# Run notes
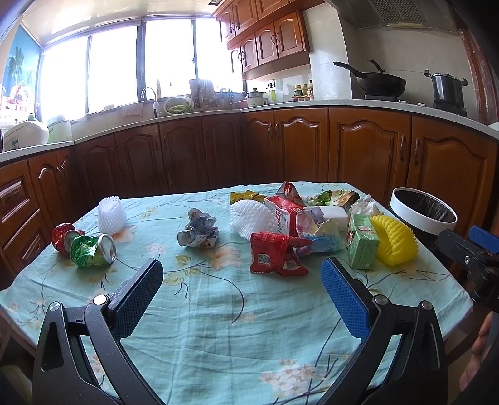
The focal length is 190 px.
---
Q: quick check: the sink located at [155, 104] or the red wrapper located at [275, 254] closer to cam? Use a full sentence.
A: For the sink located at [155, 104] versus the red wrapper located at [275, 254], closer to the camera is the red wrapper.
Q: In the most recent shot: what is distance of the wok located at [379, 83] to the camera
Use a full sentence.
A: In camera coordinates, the wok located at [379, 83] has a depth of 0.663 m.
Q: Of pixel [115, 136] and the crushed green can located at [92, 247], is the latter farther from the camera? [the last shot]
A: No.
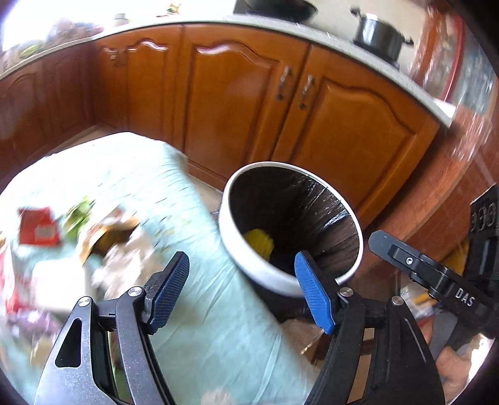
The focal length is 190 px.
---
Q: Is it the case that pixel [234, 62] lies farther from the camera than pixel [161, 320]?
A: Yes.
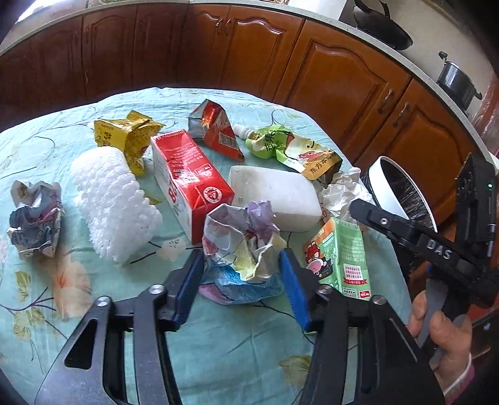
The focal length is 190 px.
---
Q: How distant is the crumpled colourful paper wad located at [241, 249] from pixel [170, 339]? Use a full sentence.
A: The distance from pixel [170, 339] to the crumpled colourful paper wad located at [241, 249] is 0.082 m.
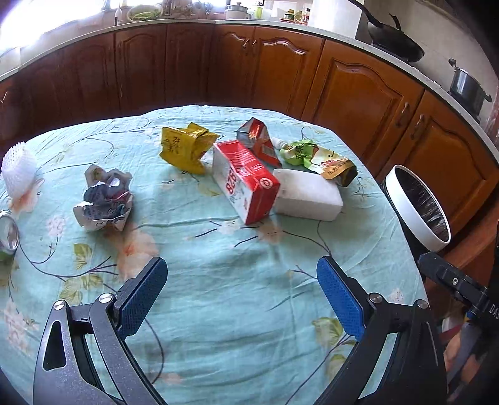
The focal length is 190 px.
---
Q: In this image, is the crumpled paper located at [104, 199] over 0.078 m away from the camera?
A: Yes.
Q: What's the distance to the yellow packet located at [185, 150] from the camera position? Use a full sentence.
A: The distance between the lens and the yellow packet located at [185, 150] is 0.211 m.
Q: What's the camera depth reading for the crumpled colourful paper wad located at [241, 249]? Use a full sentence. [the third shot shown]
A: The distance between the lens and the crumpled colourful paper wad located at [241, 249] is 0.104 m.
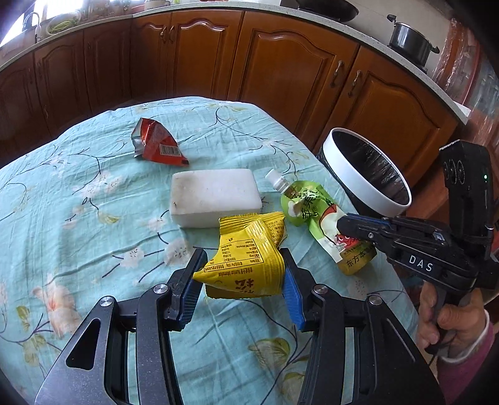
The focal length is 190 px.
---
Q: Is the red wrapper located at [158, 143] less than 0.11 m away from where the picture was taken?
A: No.
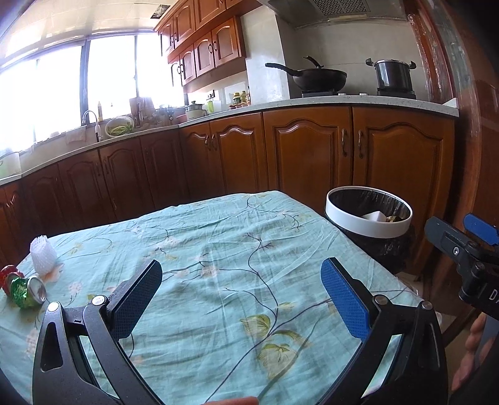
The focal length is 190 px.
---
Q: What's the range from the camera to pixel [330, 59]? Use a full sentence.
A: Looking through the camera, pixel [330, 59] is about 0.948 m away.
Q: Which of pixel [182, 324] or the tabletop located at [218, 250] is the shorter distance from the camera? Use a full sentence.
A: In this photo, of pixel [182, 324] and the tabletop located at [218, 250], the one closer to the camera is pixel [182, 324].
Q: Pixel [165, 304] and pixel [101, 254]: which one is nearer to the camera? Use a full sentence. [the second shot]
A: Looking at pixel [165, 304] and pixel [101, 254], the camera sits closer to pixel [165, 304].
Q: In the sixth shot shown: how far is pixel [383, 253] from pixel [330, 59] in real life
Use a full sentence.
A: Going straight from pixel [330, 59] to pixel [383, 253] covers 1.355 m.
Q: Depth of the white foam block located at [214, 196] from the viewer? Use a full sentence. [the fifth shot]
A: Seen from the camera, the white foam block located at [214, 196] lies at a depth of 0.165 m.
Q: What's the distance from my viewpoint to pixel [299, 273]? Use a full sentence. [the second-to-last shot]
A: The image puts pixel [299, 273] at a depth of 0.090 m.
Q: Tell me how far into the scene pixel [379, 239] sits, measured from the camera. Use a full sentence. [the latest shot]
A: As far as I can tell, pixel [379, 239] is 0.266 m from the camera.
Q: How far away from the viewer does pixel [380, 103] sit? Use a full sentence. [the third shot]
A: The estimated depth of pixel [380, 103] from the camera is 0.469 m.
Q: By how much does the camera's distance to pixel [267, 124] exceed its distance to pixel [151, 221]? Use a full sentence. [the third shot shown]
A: Relative to pixel [151, 221], pixel [267, 124] is further back by 0.180 m.
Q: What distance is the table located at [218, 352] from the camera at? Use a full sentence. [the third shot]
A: The table located at [218, 352] has a depth from the camera of 0.102 m.
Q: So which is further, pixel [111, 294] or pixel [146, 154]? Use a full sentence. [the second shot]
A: Between pixel [111, 294] and pixel [146, 154], the object deeper in the scene is pixel [146, 154].
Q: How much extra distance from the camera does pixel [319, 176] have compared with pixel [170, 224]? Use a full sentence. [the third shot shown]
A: With pixel [170, 224] set to zero depth, pixel [319, 176] sits at 0.024 m.
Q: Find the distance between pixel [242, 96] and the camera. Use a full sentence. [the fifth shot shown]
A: The distance between the lens and pixel [242, 96] is 0.773 m.
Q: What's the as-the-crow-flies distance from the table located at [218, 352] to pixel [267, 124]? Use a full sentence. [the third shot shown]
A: Between the table located at [218, 352] and pixel [267, 124], the distance is 0.306 m.
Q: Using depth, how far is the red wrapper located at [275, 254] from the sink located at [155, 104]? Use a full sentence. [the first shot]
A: Between the red wrapper located at [275, 254] and the sink located at [155, 104], the distance is 1.907 m.
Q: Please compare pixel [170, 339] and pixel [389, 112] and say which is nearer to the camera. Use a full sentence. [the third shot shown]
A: In the comparison between pixel [170, 339] and pixel [389, 112], the closer to the camera is pixel [170, 339].
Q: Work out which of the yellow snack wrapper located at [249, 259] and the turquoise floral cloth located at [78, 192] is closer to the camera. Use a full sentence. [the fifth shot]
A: Of the two, the yellow snack wrapper located at [249, 259] and the turquoise floral cloth located at [78, 192], the one nearest the camera is the yellow snack wrapper.
